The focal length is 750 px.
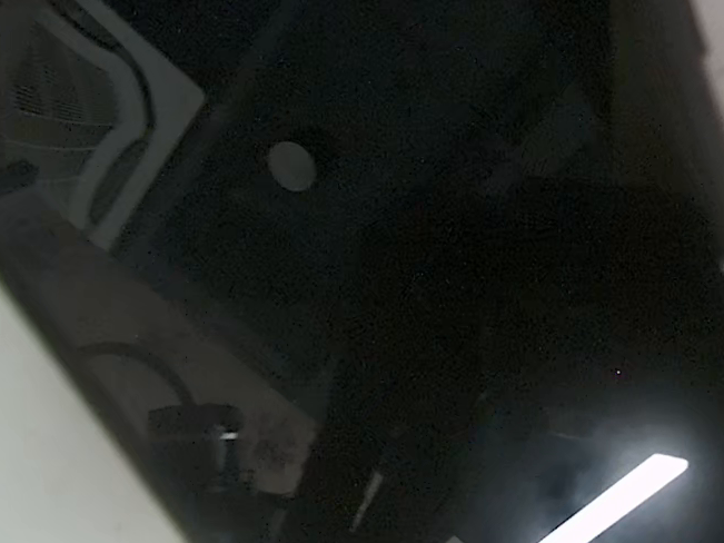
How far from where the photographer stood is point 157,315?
3.84 inches

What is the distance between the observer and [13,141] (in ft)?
0.32

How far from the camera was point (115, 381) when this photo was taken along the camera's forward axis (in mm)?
107

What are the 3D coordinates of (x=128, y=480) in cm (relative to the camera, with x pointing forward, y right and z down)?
(11.4, -2.9, 2.7)

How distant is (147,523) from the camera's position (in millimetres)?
117

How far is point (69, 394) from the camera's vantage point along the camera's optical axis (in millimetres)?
112

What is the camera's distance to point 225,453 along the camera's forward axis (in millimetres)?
102

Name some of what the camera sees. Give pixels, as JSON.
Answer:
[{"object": "black phone", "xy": [432, 220]}]

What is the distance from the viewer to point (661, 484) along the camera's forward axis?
0.255 feet

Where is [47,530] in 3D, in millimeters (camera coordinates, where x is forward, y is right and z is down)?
(124, -42, 35)

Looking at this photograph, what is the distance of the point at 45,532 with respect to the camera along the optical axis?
0.12 meters
